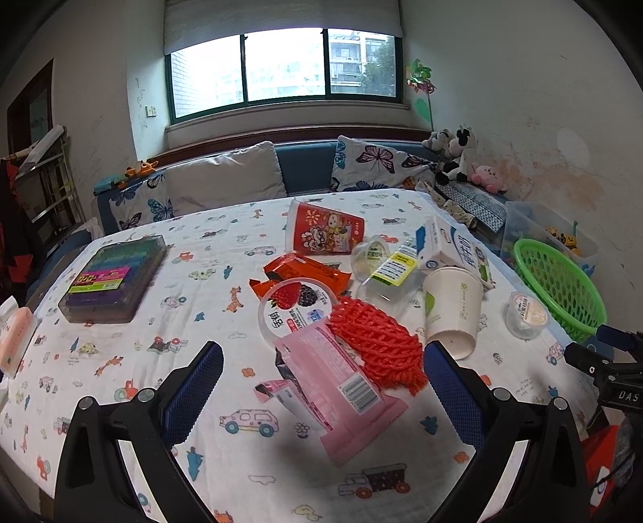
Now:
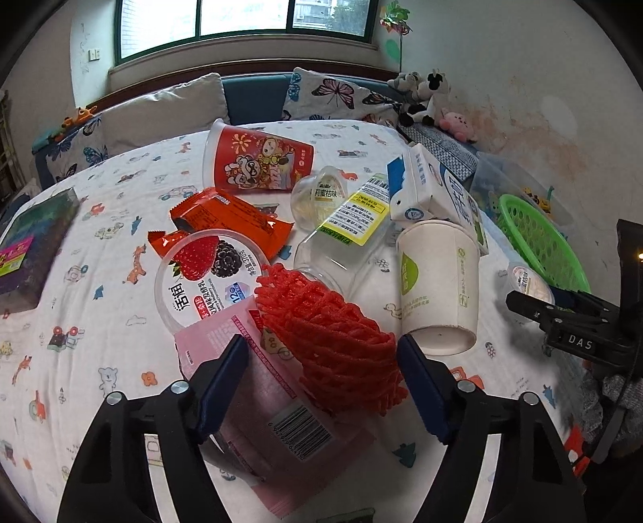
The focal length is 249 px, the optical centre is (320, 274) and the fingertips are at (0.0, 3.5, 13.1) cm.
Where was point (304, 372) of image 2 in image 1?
[361, 358]
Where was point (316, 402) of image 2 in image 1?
[369, 377]
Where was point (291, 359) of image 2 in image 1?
[353, 353]
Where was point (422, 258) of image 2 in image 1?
[437, 292]
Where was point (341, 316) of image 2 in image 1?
[384, 322]
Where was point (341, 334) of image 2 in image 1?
[383, 331]
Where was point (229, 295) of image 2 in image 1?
[310, 317]
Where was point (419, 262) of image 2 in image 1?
[435, 295]
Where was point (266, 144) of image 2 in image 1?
[330, 218]
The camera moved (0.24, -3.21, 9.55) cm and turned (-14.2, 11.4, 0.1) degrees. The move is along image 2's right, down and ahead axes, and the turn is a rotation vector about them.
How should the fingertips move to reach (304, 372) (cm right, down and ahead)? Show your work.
In image 1: (361, 358)
Lens distortion: small
With the camera's turn undone = (361, 358) rotated by (14.2, -11.4, -0.1) degrees = (310, 293)
Shift in y = 293 - 372 = -79 px
Pixels from centre = 293 - 274 = 19 px
Depth = (focal length * move down - pixels from centre * move ahead) / shift = (249 * (-3.21) - 19 * 9.55) / (-79) = (-799.29 - 181.45) / (-79) = -980.74 / (-79) = 12.4 cm
Right of the camera: about -0.9 cm
Down from the camera: about 5.2 cm
From the fingertips = (right, down, depth) - fingertips = (-0.9, 5.2, 12.4) - (0.0, 3.5, 13.1) = (-0.9, 1.7, -0.7) cm
Between the fingers? maybe
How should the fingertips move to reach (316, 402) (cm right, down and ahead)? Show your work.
In image 1: (369, 377)
Lens distortion: small
With the camera's turn undone = (369, 377) rotated by (14.2, -11.4, -0.1) degrees = (317, 309)
Shift in y = 309 - 402 = -93 px
Pixels from centre = 309 - 274 = 35 px
Depth = (focal length * move down - pixels from centre * move ahead) / shift = (249 * (-3.21) - 35 * 9.55) / (-93) = (-799.29 - 334.25) / (-93) = -1133.54 / (-93) = 12.2 cm
Right of the camera: about -0.2 cm
Down from the camera: about 7.0 cm
From the fingertips = (right, down, depth) - fingertips = (-0.2, 7.0, 12.2) - (0.0, 3.5, 13.1) = (-0.2, 3.5, -0.9) cm
Between the fingers? no
